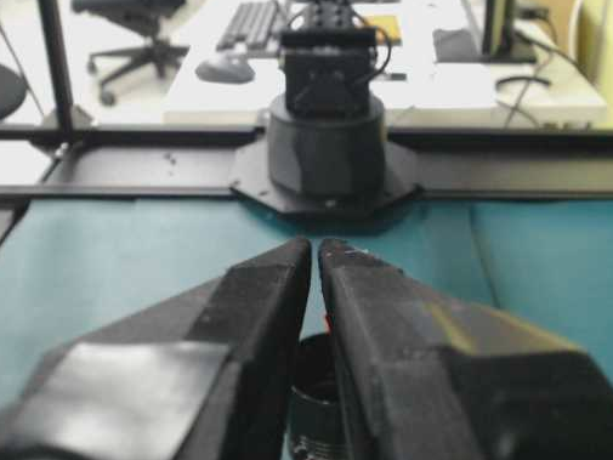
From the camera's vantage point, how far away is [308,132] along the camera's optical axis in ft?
2.445

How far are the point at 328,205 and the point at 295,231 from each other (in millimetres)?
45

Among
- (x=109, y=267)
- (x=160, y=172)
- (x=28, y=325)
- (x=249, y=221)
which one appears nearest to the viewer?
(x=28, y=325)

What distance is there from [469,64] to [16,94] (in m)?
1.062

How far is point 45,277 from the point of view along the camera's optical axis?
2.266ft

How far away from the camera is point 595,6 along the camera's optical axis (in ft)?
6.913

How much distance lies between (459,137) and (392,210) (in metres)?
0.208

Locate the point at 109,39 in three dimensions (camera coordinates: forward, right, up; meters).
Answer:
(3.513, -0.890, 0.865)

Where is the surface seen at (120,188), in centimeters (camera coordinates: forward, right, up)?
(83.4, -20.0, 4.4)

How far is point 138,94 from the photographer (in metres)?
3.271

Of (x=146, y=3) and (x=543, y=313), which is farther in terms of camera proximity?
(x=146, y=3)

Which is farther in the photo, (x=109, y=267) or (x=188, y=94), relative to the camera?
(x=188, y=94)

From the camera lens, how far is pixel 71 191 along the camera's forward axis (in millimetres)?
822

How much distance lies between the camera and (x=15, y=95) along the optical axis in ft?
5.840

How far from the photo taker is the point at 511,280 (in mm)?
678

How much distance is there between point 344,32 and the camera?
0.693 meters

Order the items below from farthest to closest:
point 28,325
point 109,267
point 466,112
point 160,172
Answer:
point 466,112
point 160,172
point 109,267
point 28,325

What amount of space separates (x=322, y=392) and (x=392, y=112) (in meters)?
0.655

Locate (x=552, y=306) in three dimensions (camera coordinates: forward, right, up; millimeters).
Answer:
(642, 212, -66)

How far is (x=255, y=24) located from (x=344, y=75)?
0.848 meters

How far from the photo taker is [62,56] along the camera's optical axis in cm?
93.3

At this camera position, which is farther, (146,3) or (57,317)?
(146,3)

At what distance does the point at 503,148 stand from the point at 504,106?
21.8cm
